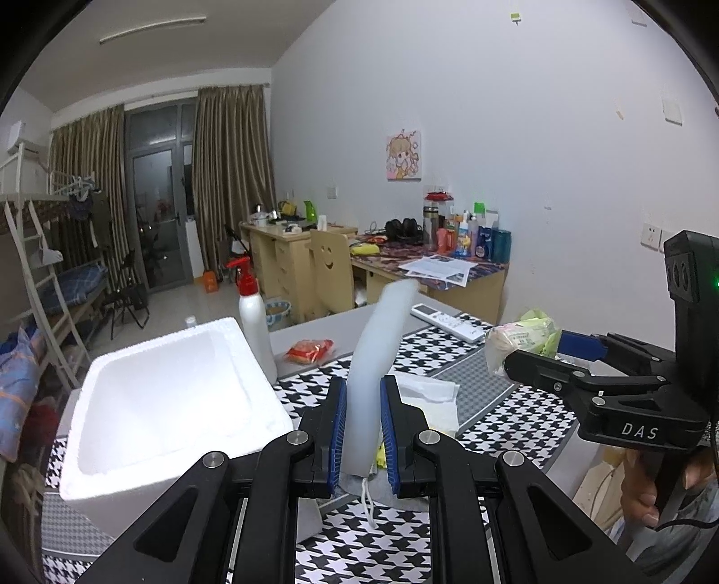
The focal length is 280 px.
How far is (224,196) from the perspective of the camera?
3149mm

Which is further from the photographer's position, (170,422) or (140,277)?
(140,277)

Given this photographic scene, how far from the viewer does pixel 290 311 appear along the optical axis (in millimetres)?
1825

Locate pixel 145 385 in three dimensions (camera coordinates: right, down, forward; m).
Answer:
(-0.218, 0.073, 0.209)

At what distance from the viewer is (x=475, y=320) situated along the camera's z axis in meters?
0.606

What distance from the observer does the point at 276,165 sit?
317.8cm

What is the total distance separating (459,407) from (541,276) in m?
0.965

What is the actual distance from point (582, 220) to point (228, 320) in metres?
1.194

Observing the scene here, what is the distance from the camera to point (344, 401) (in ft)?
0.358

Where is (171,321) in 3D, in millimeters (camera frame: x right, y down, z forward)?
(-1887, 93, 2275)

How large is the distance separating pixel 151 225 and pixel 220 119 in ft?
5.524

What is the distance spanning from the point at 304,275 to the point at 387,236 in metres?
0.726

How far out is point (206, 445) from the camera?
121 millimetres

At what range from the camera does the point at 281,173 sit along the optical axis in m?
3.102

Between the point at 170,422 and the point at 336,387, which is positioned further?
the point at 170,422

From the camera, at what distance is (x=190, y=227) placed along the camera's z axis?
3058 millimetres

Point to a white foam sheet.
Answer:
(375, 382)

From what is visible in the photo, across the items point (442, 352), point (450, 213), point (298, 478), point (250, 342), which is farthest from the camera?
point (450, 213)
